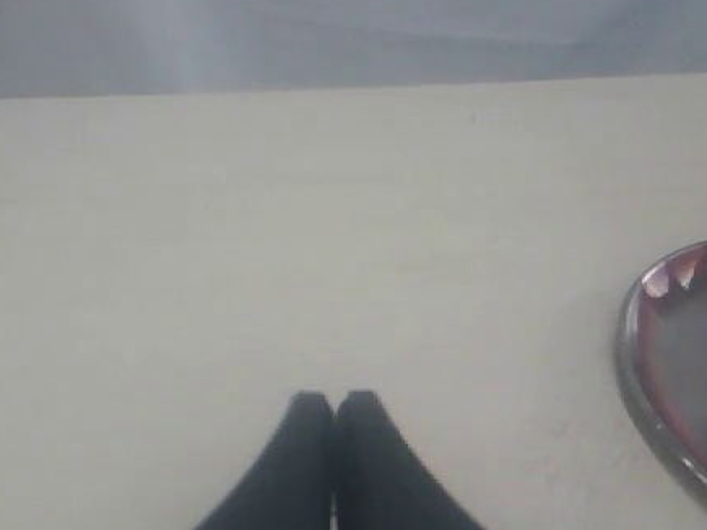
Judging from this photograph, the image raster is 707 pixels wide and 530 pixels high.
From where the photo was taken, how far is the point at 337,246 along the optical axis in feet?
1.567

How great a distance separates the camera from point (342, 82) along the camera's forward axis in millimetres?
788

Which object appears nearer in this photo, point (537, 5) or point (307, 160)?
point (307, 160)

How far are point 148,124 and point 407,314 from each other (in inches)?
11.64

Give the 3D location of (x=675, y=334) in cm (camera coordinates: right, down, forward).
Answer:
(16.0, 3.4, 40.3)

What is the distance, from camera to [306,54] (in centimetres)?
75.8

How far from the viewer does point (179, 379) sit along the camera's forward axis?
384mm

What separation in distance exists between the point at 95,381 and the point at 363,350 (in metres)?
0.131

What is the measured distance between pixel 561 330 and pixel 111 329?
0.233 m

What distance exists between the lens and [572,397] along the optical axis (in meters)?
0.378

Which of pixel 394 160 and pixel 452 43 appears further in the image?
pixel 452 43

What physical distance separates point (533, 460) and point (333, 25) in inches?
20.27

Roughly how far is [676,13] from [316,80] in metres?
0.374

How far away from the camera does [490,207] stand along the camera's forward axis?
522 mm

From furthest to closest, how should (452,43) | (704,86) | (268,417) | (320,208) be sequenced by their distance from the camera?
1. (452,43)
2. (704,86)
3. (320,208)
4. (268,417)

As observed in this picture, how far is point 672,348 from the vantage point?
1.295 feet

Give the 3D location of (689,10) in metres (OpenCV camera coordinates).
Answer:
(0.341, -0.258, 0.820)

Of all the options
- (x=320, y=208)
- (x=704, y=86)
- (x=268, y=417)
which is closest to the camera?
(x=268, y=417)

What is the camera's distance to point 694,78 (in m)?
0.713

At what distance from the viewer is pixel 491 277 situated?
1.492ft

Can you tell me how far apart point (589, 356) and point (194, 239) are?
0.774ft

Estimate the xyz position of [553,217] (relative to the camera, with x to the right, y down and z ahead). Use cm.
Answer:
(12.7, -3.1, 51.1)
